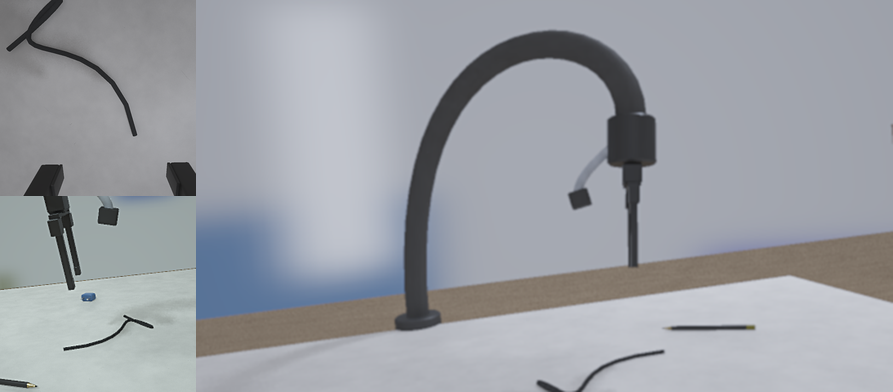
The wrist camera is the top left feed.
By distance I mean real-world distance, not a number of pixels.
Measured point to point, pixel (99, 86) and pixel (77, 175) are 14 centimetres apart.
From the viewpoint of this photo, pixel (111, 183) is 25 centimetres away.
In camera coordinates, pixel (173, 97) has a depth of 21 centimetres.
